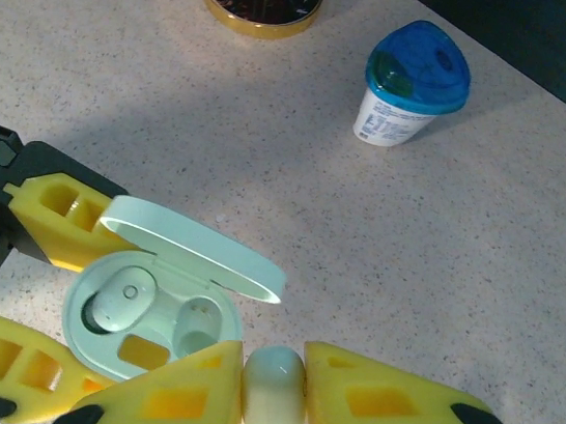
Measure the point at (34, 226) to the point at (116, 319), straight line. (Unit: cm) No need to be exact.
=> 5 centimeters
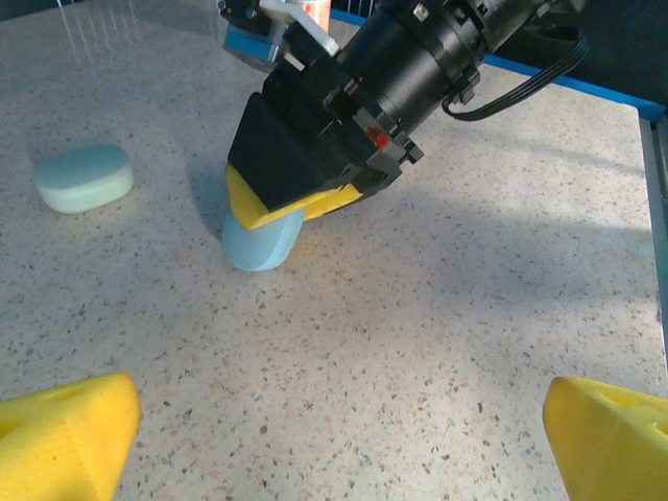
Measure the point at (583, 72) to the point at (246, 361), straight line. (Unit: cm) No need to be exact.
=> 60 centimeters
